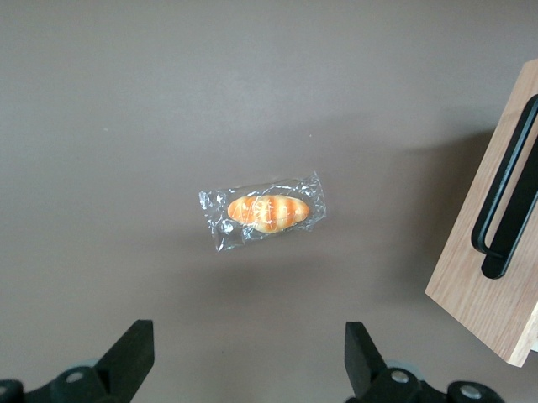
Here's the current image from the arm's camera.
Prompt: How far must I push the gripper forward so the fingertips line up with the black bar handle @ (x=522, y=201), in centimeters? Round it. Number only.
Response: 15

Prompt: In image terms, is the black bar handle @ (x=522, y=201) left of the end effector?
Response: No

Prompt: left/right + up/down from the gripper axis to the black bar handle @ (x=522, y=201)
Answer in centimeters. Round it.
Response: right: 25 and up: 3

